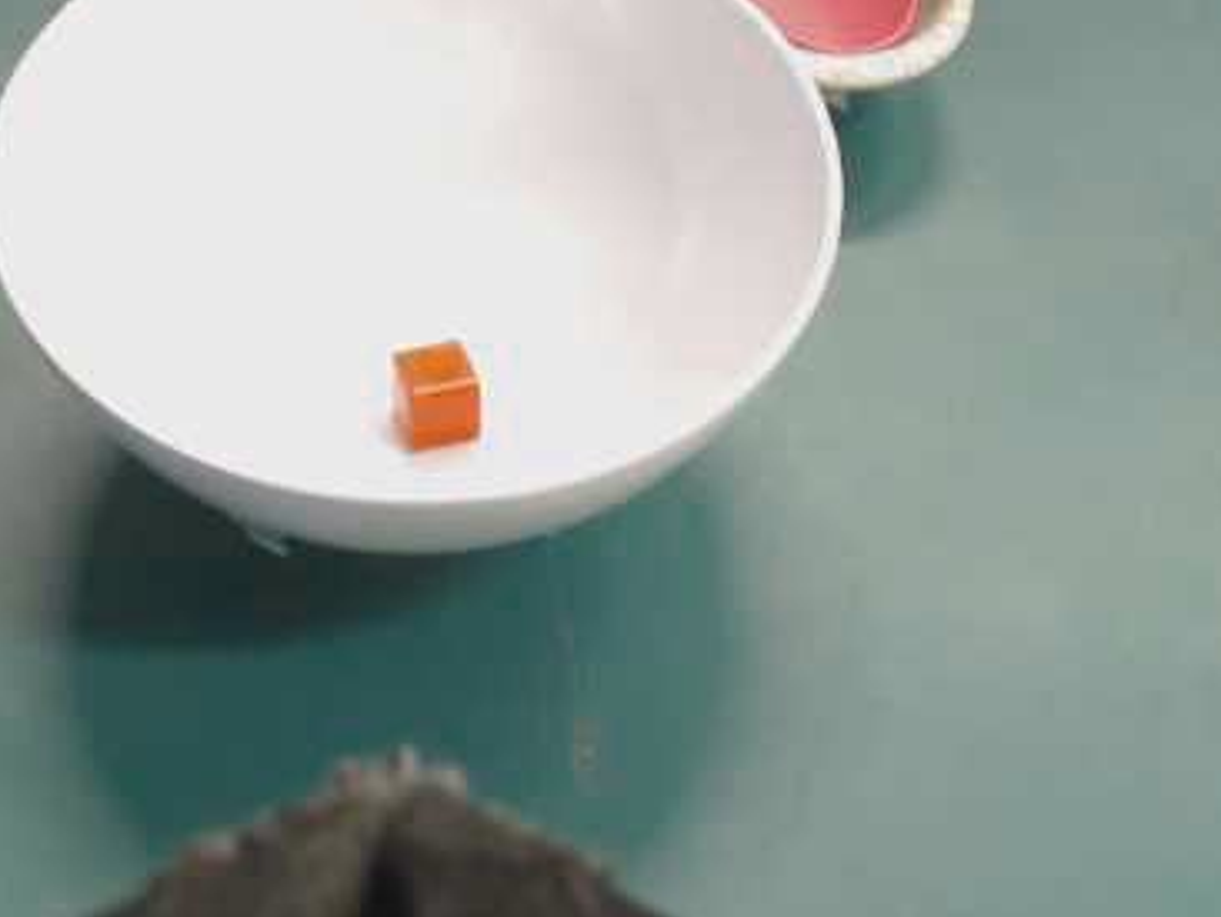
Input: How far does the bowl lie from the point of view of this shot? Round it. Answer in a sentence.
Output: It's roughly 34cm from the lens.
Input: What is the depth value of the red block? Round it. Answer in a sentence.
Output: The red block sits about 32cm away.
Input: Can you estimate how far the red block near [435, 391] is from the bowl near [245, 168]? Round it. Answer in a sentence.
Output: My estimate is 6cm.
